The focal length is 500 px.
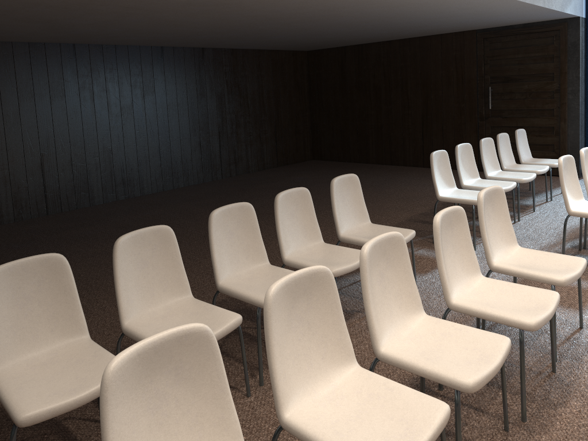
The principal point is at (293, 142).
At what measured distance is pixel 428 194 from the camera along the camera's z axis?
725 cm

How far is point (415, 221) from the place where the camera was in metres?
5.86

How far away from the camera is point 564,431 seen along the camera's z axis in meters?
2.26

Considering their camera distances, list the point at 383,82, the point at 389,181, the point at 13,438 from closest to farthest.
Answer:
the point at 13,438 < the point at 389,181 < the point at 383,82

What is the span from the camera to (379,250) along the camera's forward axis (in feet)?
7.58

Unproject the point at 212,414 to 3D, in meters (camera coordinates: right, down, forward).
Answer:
(-0.25, 0.84, 1.55)

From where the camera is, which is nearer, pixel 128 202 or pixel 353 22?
pixel 353 22

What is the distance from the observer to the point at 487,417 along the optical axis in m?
2.38

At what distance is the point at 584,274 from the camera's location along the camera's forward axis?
402 cm

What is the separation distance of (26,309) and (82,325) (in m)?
0.26

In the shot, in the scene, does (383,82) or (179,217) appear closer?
(179,217)

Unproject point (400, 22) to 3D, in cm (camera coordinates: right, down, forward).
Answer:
(150, -169, 710)

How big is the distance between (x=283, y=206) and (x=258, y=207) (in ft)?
11.8

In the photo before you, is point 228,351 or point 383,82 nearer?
point 228,351

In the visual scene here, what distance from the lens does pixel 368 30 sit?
25.9ft

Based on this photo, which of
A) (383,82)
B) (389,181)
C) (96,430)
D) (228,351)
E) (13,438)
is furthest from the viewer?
(383,82)

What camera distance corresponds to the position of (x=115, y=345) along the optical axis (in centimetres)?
327

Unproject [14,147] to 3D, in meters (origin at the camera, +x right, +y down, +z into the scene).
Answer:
(-3.84, 0.06, 6.91)

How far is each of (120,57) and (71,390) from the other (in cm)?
671

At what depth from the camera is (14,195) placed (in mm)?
6931

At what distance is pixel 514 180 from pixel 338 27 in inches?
126

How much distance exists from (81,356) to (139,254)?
0.58m

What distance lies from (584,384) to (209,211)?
16.7ft
